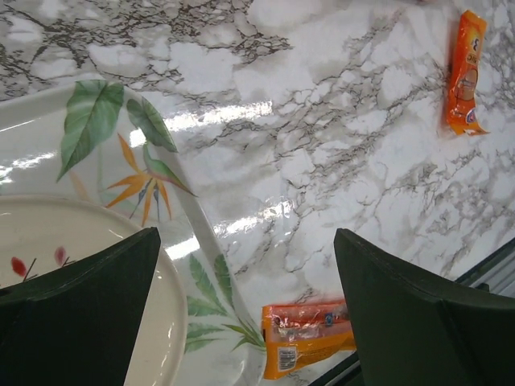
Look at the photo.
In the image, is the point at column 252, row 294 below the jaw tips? yes
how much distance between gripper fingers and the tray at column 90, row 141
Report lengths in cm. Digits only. 14.7
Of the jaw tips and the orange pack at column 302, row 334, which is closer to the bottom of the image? the orange pack at column 302, row 334
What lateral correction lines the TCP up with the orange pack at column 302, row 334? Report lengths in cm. 5.1 to the right
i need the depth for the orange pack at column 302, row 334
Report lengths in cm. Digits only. 32.6
